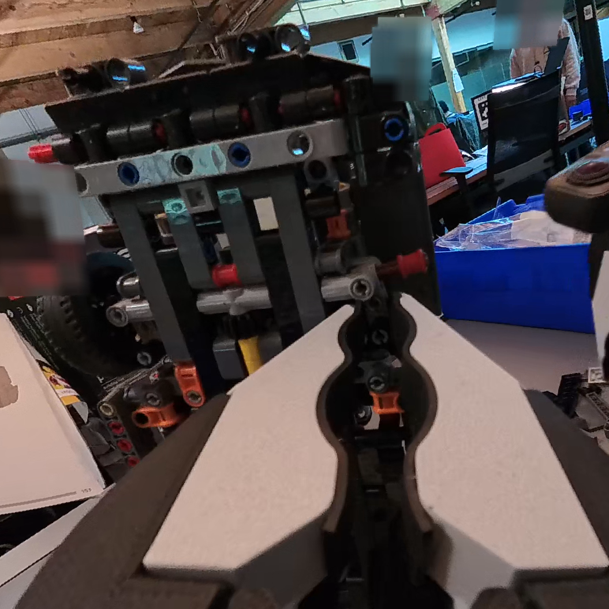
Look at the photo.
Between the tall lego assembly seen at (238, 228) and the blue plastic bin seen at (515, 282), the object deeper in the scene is the blue plastic bin.
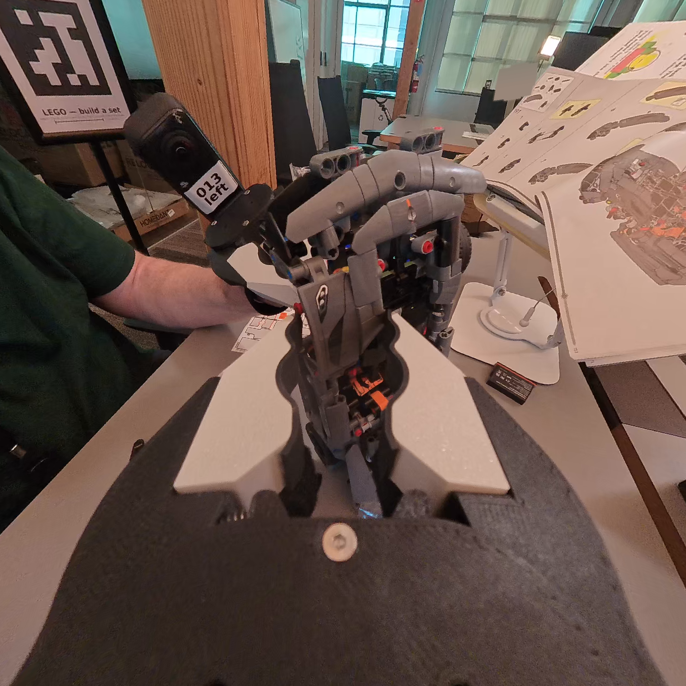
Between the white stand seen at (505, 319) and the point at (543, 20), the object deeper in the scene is the point at (543, 20).
